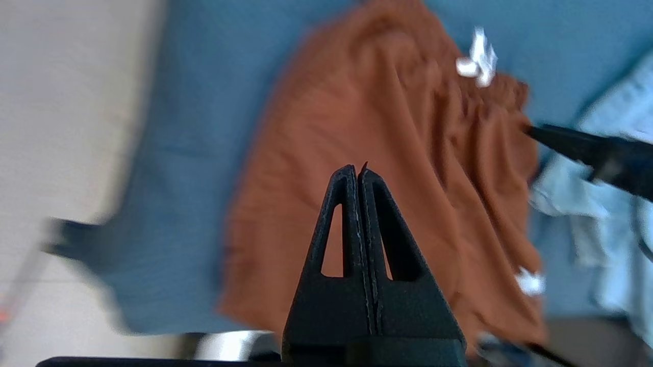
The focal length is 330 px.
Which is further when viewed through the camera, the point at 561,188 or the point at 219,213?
the point at 561,188

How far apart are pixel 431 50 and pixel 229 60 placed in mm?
195

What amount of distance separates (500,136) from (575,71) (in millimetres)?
201

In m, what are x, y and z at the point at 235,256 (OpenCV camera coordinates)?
(-0.082, 0.062, 0.300)

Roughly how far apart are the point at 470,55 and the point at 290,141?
22.3cm

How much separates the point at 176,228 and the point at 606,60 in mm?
629

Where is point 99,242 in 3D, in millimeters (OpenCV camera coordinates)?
(-195, 47, 284)

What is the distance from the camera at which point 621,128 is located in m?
0.508

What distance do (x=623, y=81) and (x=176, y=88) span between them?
632 millimetres

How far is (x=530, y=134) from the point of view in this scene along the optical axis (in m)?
0.391

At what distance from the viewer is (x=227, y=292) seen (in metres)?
0.307

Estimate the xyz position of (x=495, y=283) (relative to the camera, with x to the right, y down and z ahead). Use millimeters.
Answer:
(244, 136, 469)

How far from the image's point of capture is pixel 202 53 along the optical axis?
0.846 feet

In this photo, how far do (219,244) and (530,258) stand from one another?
42.6cm

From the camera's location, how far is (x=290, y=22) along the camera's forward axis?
27.2 centimetres

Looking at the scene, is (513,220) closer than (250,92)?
No

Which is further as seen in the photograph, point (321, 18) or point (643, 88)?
point (643, 88)

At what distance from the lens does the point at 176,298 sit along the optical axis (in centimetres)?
29.8

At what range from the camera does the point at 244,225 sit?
296 mm

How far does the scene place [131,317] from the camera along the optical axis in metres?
0.303

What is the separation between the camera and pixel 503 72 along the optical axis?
391 mm
